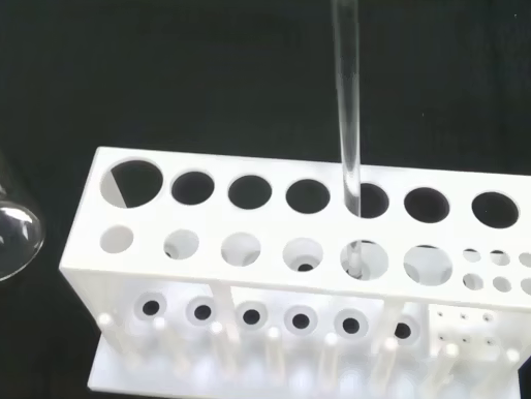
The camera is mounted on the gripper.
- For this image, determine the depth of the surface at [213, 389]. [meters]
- 0.34 meters
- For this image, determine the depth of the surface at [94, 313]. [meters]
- 0.33 meters
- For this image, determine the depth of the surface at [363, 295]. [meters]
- 0.28 meters
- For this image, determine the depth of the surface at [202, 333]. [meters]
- 0.36 meters
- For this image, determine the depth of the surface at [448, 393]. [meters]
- 0.33 meters
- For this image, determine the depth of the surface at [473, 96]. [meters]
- 0.45 meters
